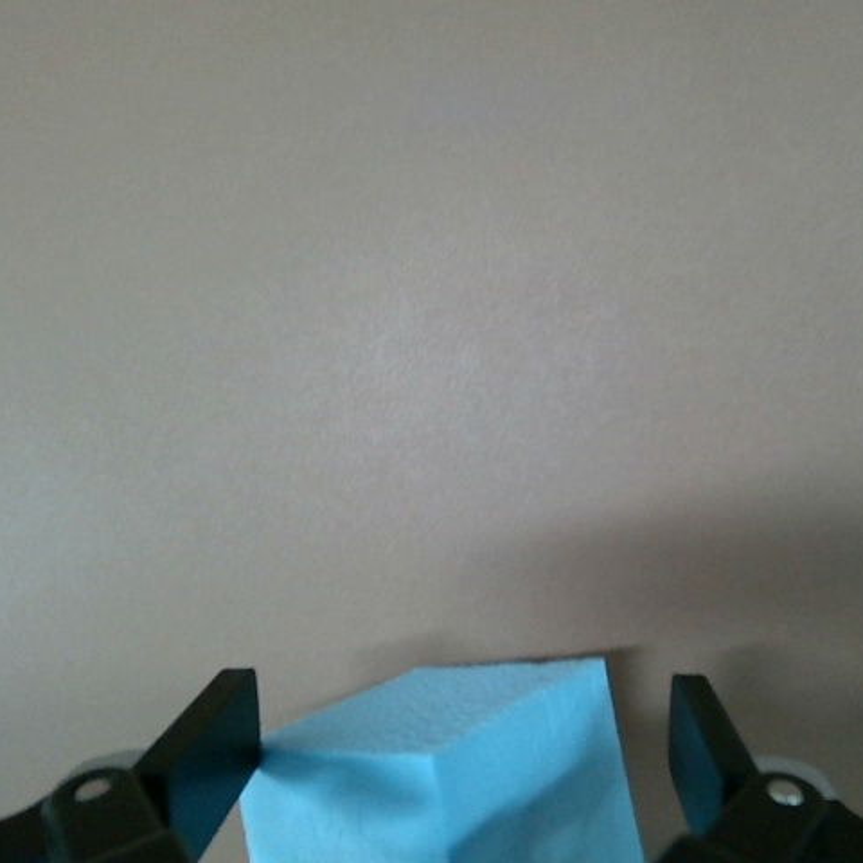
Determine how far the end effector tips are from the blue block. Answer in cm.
Approximately 3.8 centimetres
